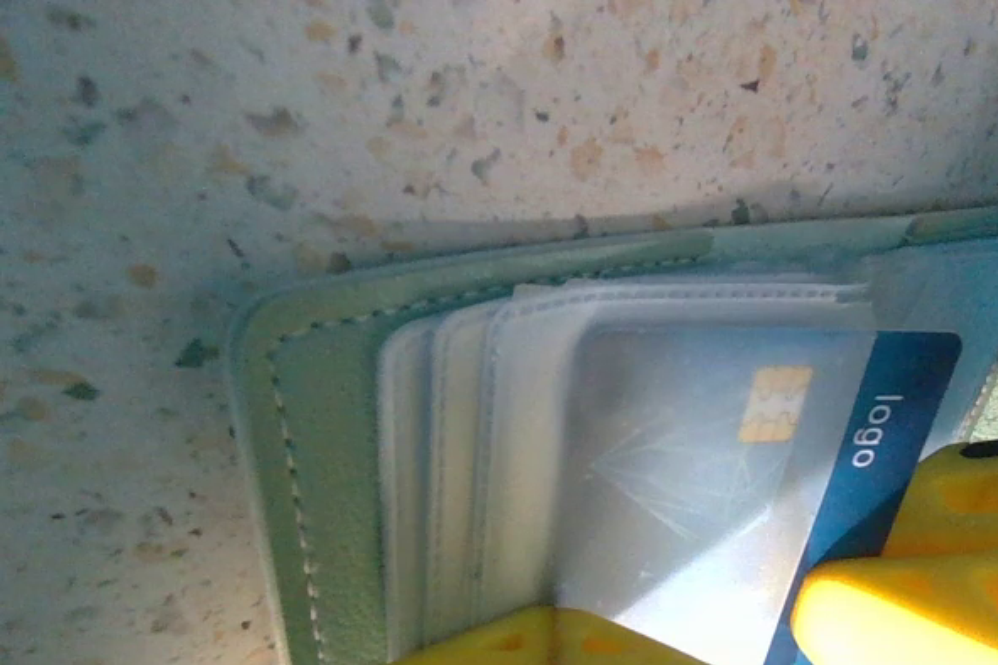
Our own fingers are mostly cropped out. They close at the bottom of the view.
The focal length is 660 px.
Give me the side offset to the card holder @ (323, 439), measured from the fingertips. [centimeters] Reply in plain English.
2.3 centimeters to the left or so.
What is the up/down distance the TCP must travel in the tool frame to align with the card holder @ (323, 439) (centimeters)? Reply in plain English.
It's 4.0 centimeters up.
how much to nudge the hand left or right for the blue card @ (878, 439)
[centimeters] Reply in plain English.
4.6 centimeters to the right, approximately.
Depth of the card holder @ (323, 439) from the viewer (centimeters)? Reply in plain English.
Around 6.6 centimeters.
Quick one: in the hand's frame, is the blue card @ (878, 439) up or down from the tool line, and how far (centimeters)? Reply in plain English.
Moving 2.7 centimeters up aligns it.
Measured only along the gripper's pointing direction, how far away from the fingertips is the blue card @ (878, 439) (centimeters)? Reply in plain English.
1.3 centimeters in the pointing direction.
